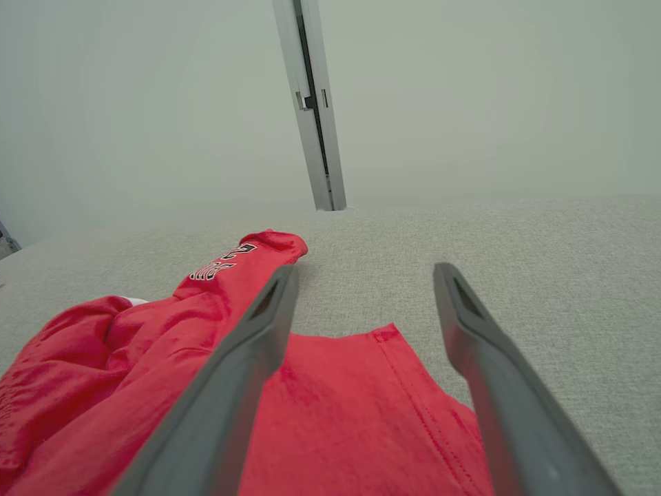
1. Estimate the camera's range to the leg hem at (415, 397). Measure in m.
0.18m or so.
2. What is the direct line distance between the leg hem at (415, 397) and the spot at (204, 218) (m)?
approx 0.82m
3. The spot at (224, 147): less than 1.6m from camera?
Yes
